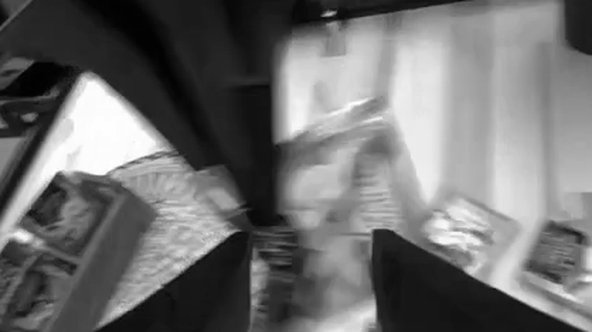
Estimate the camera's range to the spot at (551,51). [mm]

420 millimetres

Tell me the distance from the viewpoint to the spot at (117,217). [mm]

428 millimetres

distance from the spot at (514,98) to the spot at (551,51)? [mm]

59 millimetres

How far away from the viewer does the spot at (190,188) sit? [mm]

479 millimetres

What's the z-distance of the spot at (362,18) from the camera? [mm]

534 millimetres

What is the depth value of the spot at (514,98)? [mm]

407 millimetres

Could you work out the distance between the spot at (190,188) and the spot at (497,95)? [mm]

309 millimetres

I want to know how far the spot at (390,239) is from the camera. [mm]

100 millimetres

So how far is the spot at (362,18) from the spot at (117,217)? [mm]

346 millimetres

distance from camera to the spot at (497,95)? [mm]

415 millimetres

